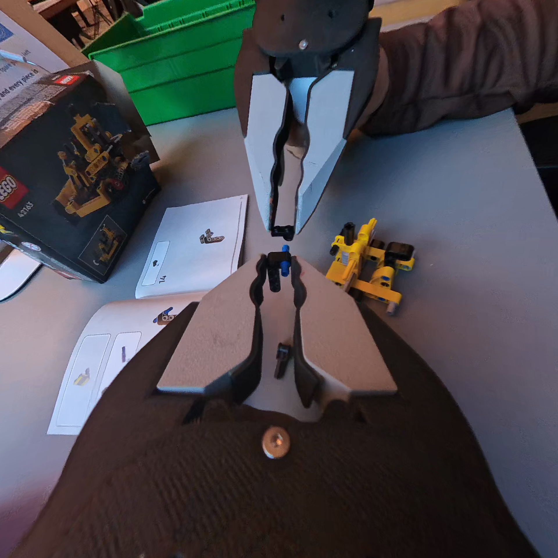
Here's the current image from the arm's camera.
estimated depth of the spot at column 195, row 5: 413 millimeters.
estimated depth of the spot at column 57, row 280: 259 millimeters.
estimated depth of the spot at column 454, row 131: 244 millimeters.
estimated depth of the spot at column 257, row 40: 152 millimeters.
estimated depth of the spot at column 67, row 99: 188 millimeters.
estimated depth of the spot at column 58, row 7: 1284 millimeters.
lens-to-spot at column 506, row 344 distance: 142 millimeters.
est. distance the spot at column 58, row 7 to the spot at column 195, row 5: 1699 millimeters.
